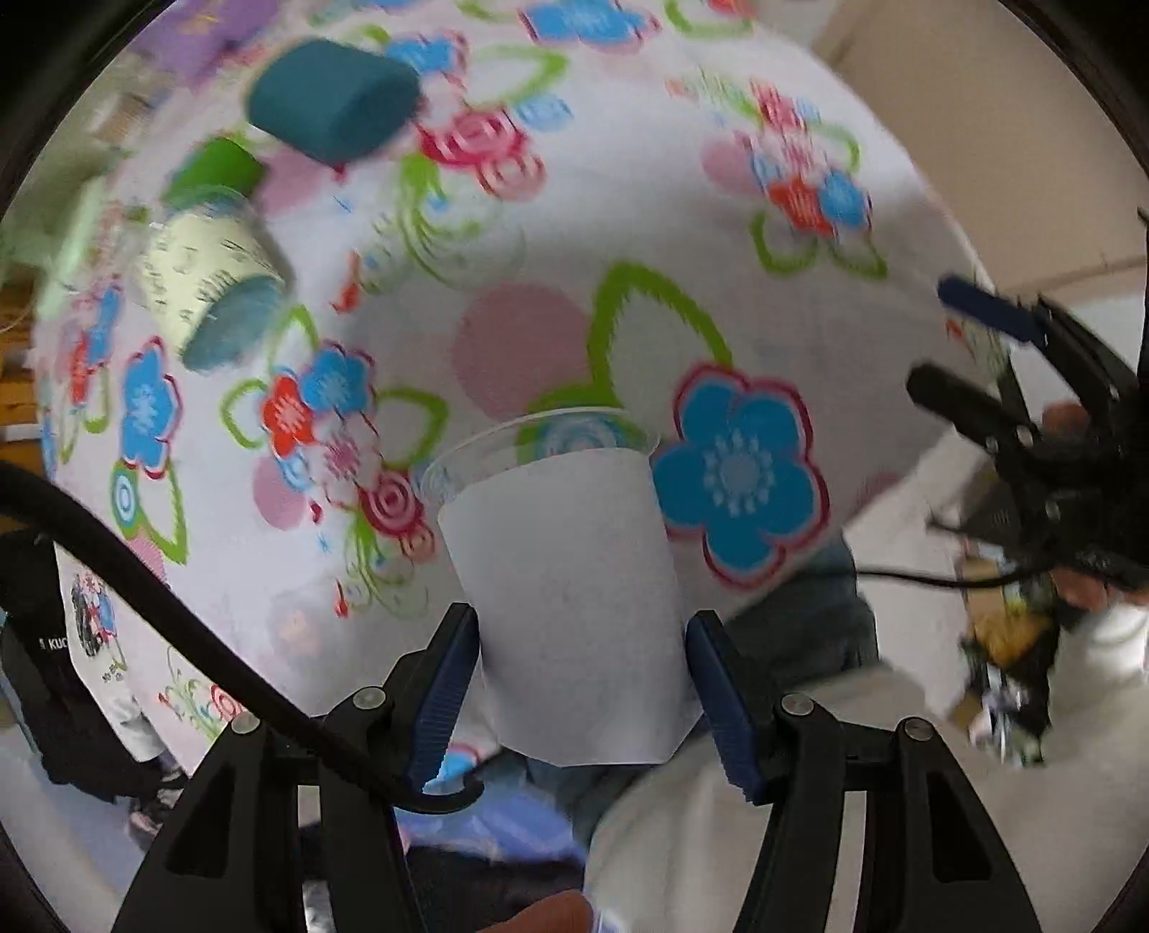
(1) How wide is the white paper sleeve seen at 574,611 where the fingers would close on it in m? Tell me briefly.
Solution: About 0.055m across.
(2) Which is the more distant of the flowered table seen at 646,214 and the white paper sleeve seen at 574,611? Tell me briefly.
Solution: The flowered table is the farther one.
